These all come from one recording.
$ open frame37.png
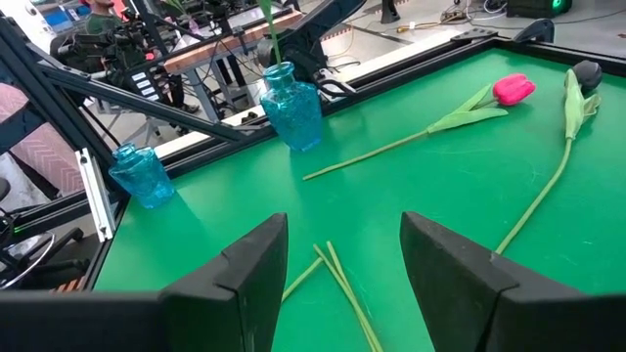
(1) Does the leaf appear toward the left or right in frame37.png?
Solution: right
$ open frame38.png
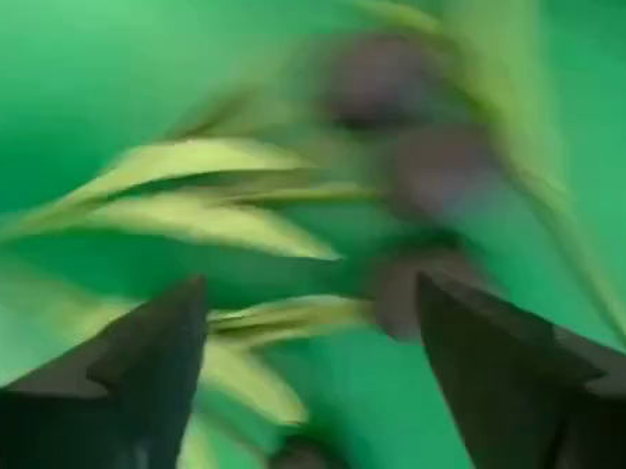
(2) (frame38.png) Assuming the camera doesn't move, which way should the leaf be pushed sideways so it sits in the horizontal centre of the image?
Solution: right
